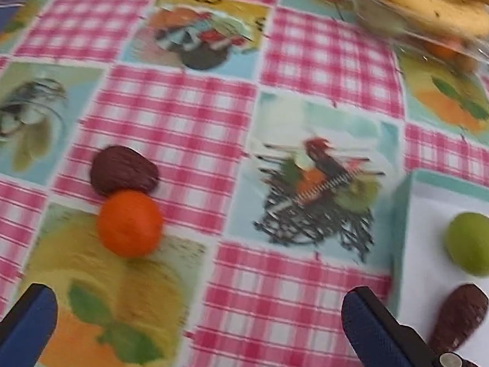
the small orange located at <129, 220> width	37 mm
the small orange located at <129, 220> camera depth	185 mm
